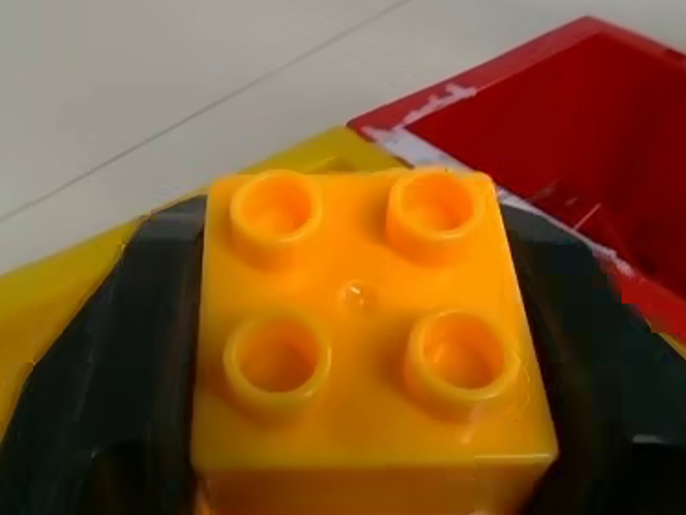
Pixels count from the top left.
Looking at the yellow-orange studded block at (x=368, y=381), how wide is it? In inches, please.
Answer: 1.3 in.
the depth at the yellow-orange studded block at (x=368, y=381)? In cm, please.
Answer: 6.7 cm.
